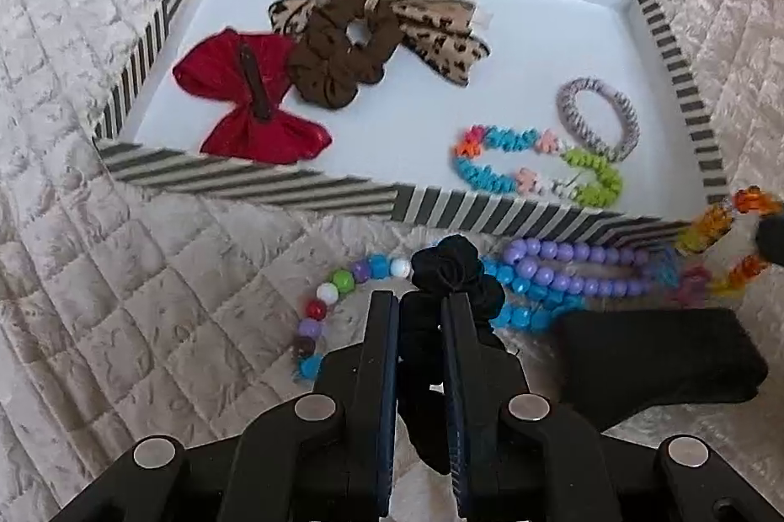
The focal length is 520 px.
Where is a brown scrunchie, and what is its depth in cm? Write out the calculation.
Position in the image: (326, 66)
Opposite edges: (305, 30), (383, 69)
Span in the image = √((383 - 305)² + (69 - 30)²) = 87 px
Physical span ≈ 4.9 cm
Depth = focal length · physical span / span in the image = 520 · 4.9 / 87 = 29.3 cm
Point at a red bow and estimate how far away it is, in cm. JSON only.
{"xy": [232, 66], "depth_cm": 26.6}
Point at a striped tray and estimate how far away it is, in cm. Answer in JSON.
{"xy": [564, 17], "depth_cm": 36.7}
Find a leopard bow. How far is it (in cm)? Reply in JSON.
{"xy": [438, 21], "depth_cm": 29.4}
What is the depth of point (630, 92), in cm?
33.4
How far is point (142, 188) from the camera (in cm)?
24.1
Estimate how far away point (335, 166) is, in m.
0.261
